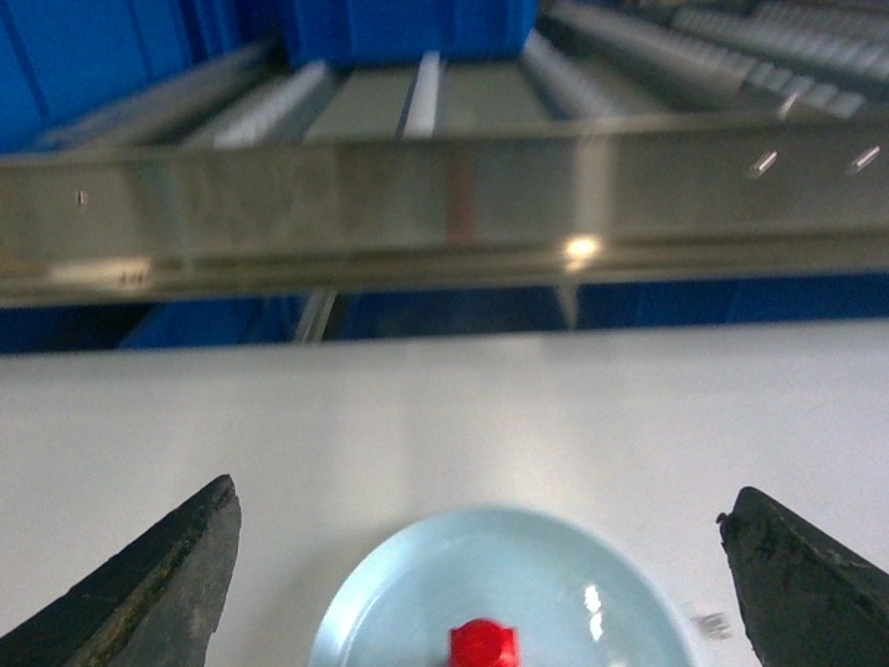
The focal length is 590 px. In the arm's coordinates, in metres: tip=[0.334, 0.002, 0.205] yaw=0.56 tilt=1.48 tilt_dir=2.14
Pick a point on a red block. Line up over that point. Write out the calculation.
Red block: pixel (484, 660)
Spot straight below the gripper: below the image
Gap right in the image ≈ 0.006 m
Gap up in the image ≈ 0.061 m
Image right, in the arm's axes = (cos(yaw), sin(yaw)) = (cos(0.56), sin(0.56)) = (0.847, 0.531)
Image up, in the arm's axes = (-sin(yaw), cos(yaw)) = (-0.531, 0.847)
Move = gap right × image right + gap up × image up = 0.006 × (0.847, 0.531) + 0.061 × (-0.531, 0.847) = (-0.027, 0.055) m
New position = tip + move = (0.334, 0.002) + (-0.027, 0.055) = (0.307, 0.057) m
Distance to move = √((-0.027)² + 0.055²) = 0.061 m
Lined up already (within 0.02 m)? 0.061 ≥ 0.02, so no
